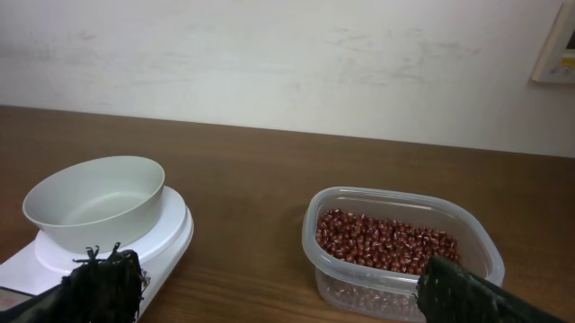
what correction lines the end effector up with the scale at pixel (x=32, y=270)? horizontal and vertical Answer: Left 23.5 centimeters, then down 13.3 centimeters.
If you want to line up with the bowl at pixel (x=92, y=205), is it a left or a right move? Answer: Left.
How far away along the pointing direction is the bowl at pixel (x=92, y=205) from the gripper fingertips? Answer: 20.1 centimeters.
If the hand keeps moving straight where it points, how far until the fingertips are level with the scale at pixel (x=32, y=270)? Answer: 12.9 centimeters.
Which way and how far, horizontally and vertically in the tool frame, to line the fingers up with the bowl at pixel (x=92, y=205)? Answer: Left 21.7 centimeters, then down 11.0 centimeters.
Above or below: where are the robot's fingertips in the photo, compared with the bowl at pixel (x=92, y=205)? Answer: Below.
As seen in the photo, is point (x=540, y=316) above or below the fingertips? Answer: Below.
